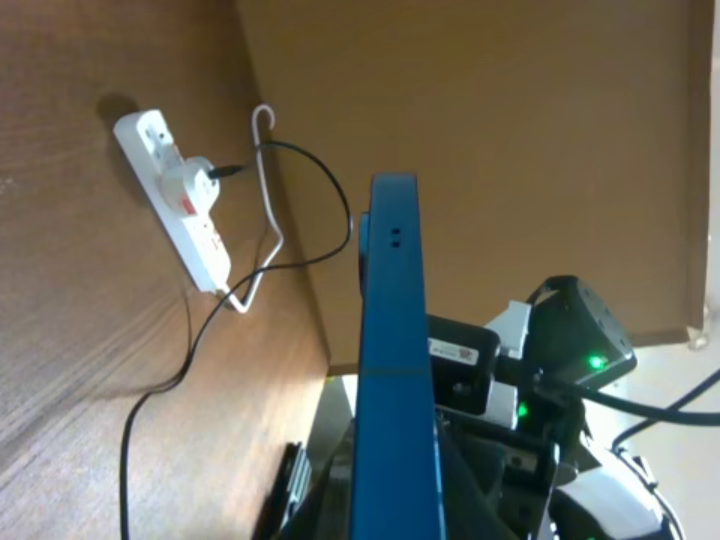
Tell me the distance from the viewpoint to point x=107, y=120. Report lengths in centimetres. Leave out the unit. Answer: 47.2
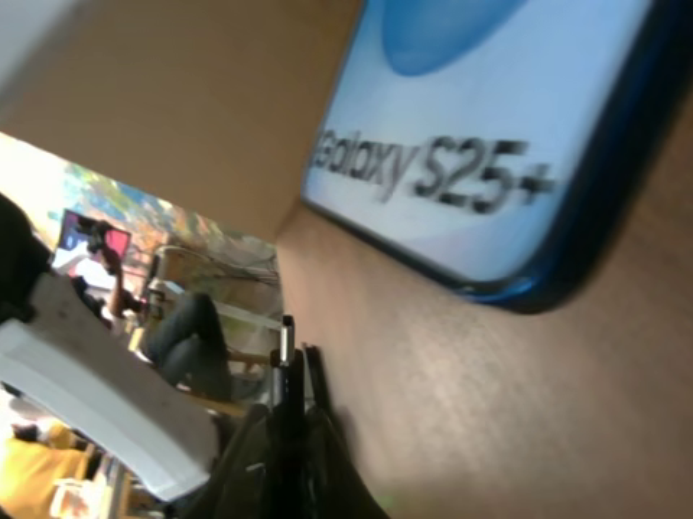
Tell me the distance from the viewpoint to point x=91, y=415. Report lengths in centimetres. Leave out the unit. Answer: 30.3
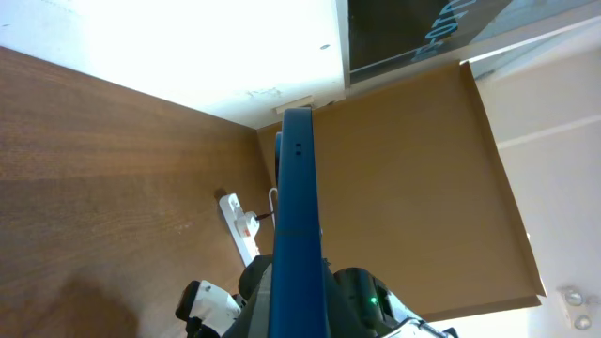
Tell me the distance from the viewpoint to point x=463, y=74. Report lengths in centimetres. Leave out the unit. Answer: 103.8
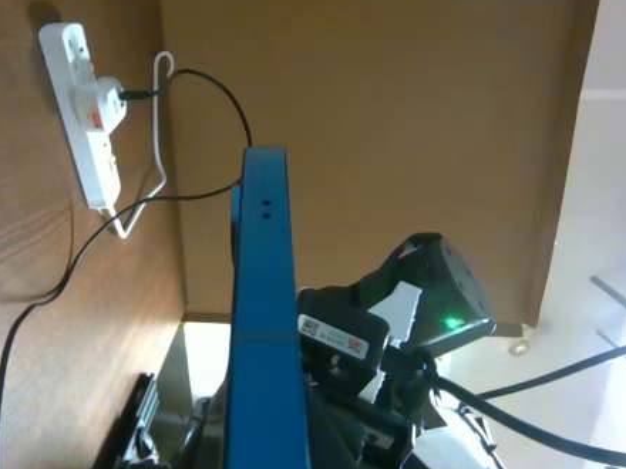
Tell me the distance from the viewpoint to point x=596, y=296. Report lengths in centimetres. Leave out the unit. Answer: 263.1
